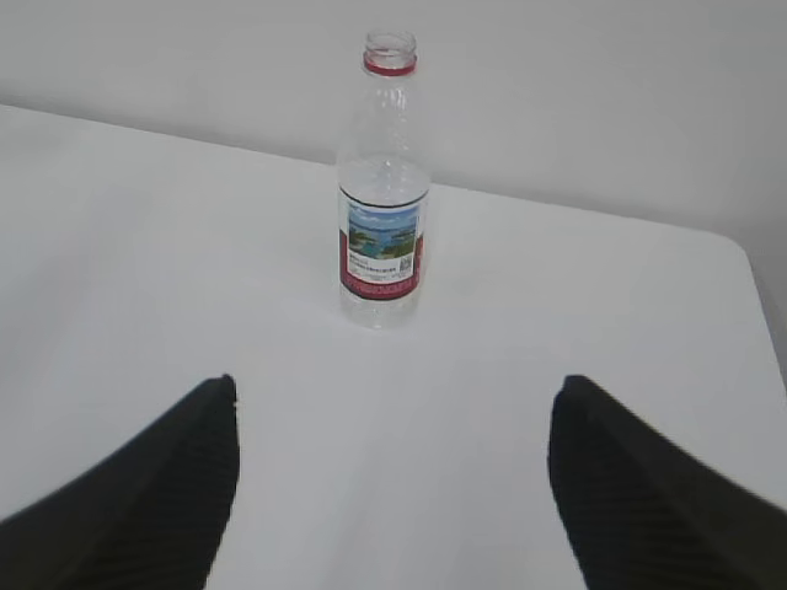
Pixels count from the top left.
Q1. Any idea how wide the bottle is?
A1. Around 0.059 m

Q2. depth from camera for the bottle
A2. Around 0.379 m

